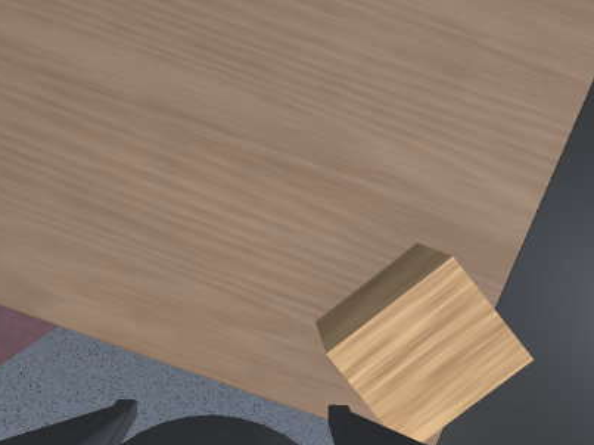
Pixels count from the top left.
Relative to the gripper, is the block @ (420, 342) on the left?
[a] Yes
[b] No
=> [b]
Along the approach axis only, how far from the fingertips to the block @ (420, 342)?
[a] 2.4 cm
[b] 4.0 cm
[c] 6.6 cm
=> [b]
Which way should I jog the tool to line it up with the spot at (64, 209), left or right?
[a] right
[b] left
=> [b]
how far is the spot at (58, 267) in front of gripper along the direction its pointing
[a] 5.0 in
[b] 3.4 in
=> [b]
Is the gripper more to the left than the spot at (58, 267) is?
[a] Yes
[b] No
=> [b]
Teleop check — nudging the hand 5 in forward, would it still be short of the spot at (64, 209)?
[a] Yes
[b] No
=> [b]
